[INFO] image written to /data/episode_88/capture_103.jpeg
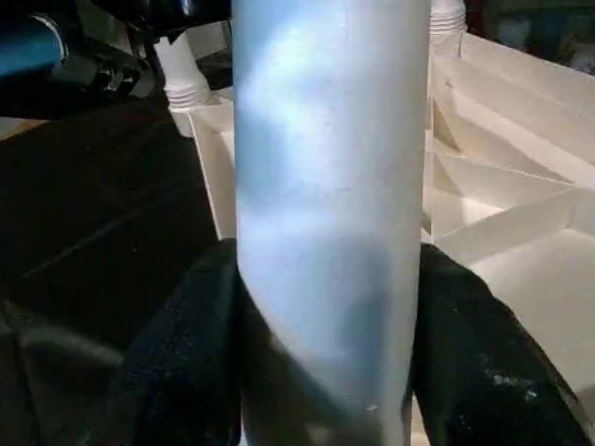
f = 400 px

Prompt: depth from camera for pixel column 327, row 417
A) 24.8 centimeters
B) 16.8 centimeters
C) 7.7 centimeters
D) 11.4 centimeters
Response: C

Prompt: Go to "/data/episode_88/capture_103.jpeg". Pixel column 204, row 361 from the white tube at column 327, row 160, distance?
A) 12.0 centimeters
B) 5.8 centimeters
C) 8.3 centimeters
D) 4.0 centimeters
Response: D

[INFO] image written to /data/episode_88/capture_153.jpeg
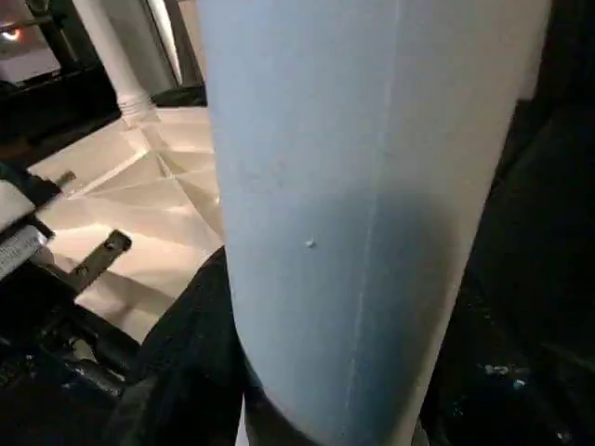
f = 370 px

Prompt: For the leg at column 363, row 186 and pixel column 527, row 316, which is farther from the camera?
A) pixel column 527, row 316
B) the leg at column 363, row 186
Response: A

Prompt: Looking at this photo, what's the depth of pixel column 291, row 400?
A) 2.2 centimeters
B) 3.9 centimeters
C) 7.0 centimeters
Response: C

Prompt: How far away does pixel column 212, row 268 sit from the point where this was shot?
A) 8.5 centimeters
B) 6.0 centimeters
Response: A

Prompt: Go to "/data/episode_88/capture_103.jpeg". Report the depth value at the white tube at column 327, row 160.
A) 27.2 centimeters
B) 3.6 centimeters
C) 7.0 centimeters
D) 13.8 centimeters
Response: C

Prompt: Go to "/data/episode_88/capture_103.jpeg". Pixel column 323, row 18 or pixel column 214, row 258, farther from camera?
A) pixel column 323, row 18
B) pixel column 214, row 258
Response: B

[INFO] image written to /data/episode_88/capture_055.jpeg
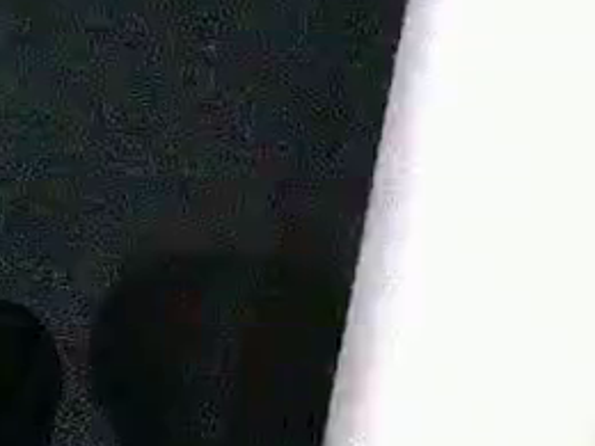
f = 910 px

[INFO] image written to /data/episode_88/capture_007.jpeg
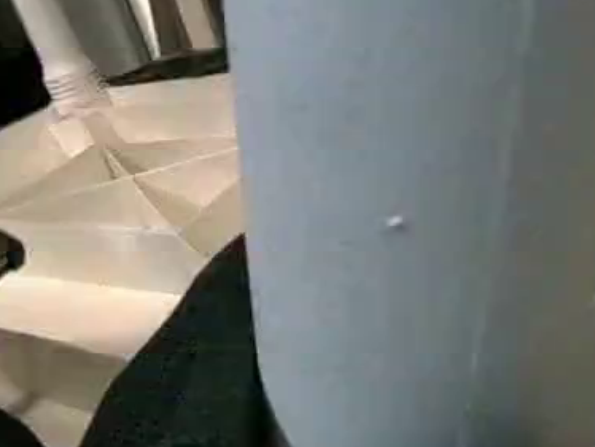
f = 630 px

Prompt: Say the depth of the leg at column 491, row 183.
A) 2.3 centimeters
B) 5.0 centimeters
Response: B

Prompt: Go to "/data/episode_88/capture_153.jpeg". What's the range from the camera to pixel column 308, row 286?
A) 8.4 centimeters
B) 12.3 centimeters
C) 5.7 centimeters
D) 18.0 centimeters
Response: C

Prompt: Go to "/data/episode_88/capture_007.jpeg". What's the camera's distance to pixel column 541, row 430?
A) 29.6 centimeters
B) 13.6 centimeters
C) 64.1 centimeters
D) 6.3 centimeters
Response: D

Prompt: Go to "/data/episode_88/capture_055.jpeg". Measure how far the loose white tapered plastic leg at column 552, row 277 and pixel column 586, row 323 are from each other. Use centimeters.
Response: 0.5 centimeters

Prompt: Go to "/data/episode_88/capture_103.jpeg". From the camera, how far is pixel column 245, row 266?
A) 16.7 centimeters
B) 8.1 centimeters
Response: B

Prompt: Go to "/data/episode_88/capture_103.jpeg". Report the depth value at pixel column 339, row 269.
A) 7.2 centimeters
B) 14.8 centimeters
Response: A

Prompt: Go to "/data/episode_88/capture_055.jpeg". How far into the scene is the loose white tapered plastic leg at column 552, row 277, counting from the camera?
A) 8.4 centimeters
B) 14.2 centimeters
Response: A

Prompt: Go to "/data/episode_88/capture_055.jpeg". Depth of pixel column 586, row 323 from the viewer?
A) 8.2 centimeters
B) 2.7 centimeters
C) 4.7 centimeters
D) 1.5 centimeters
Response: A

